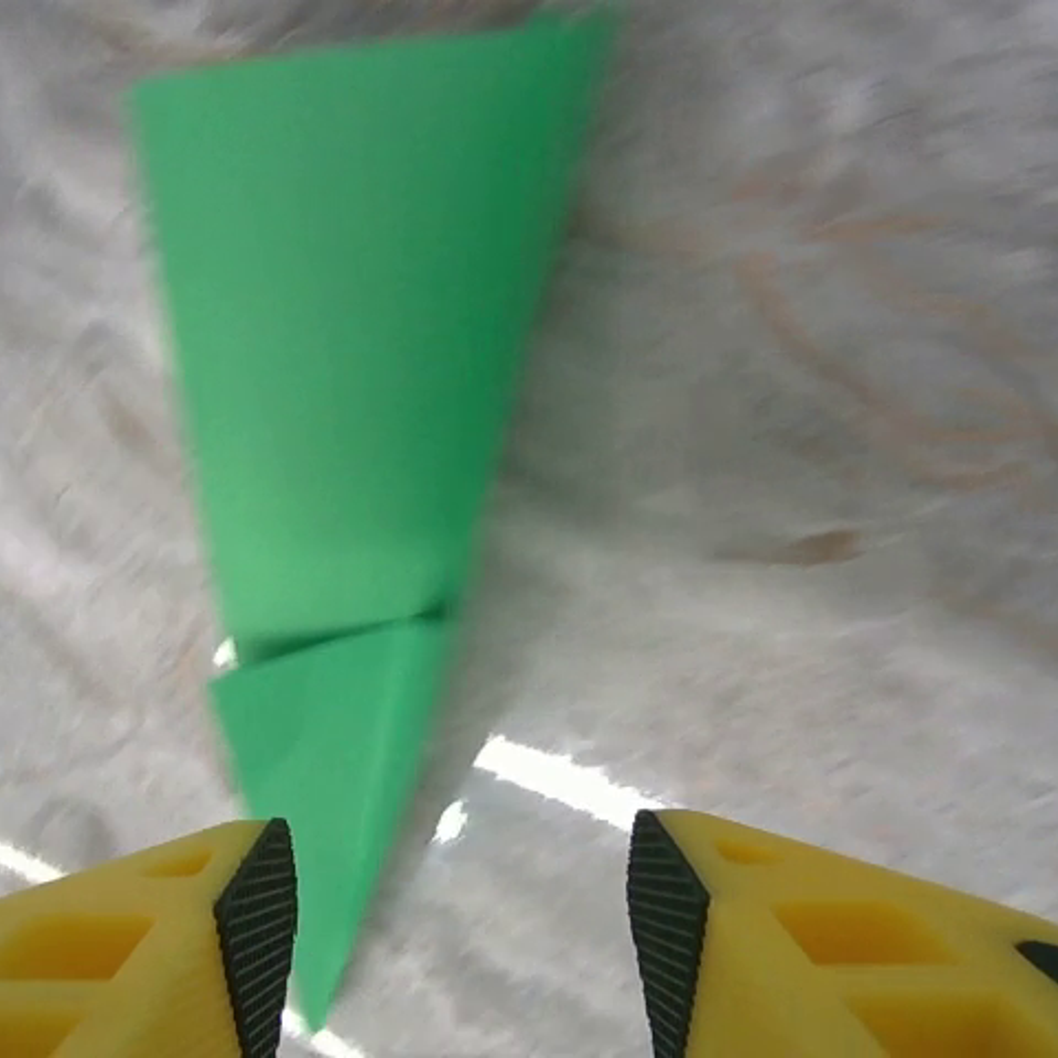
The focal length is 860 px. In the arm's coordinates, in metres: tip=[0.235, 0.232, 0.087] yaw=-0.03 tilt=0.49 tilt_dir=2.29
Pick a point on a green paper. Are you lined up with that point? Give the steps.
Green paper: at (358, 203)
Spot straight below the gripper: (591, 681)
Gap right in the image ≈ -0.032 m
Gap up in the image ≈ 0.084 m
Image right, in the arm's axes = (cos(yaw), sin(yaw)) = (cos(-0.03), sin(-0.03)) = (1.000, -0.030)
Image up, in the arm's axes = (-sin(yaw), cos(yaw)) = (0.030, 1.000)
Move = gap right * image right + gap up * image up = -0.032 * (1.000, -0.030) + 0.084 * (0.030, 1.000) = (-0.029, 0.085) m
New position = tip + move = (0.235, 0.232) + (-0.029, 0.085) = (0.206, 0.317) m
Length of the move = sqrt((-0.029)^2 + 0.085^2) = 0.090 m
Lined up (within 0.02 m)? 0.090 >= 0.02, so no
